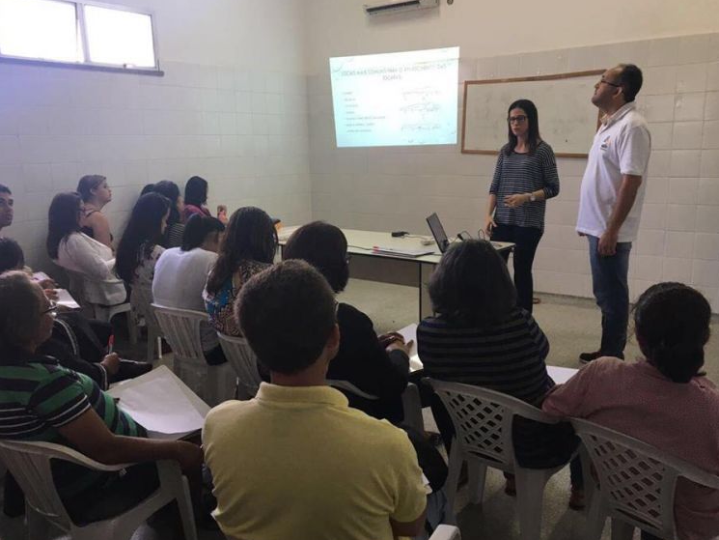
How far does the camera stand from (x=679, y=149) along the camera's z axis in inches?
162

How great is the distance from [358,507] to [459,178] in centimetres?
452

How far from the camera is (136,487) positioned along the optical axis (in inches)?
63.9

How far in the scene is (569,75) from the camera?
14.6 ft

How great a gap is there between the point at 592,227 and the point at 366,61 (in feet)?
10.6

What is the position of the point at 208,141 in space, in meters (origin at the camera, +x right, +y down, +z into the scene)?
(-1.33, -1.13, 5.19)

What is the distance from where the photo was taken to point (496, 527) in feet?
6.58

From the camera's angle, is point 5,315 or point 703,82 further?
point 703,82

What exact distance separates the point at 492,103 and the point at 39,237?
3630mm

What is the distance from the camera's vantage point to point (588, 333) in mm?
4051

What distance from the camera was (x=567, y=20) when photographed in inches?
174

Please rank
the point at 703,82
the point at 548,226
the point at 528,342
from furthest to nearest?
the point at 548,226 > the point at 703,82 > the point at 528,342

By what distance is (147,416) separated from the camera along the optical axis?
1906mm

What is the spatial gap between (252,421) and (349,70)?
5.17 metres

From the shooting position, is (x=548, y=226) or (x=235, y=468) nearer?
(x=235, y=468)

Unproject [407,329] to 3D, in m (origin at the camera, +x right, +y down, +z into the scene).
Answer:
(0.19, 0.24, 2.34)

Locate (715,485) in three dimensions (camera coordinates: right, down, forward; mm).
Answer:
(791, 478, 1287)

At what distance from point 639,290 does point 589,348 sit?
105 cm

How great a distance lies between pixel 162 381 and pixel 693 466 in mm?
1647

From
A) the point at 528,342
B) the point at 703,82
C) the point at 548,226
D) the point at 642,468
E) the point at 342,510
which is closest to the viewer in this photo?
the point at 342,510

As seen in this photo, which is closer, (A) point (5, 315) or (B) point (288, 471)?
(B) point (288, 471)

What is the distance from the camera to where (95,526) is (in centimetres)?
154

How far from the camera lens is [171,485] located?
5.49ft
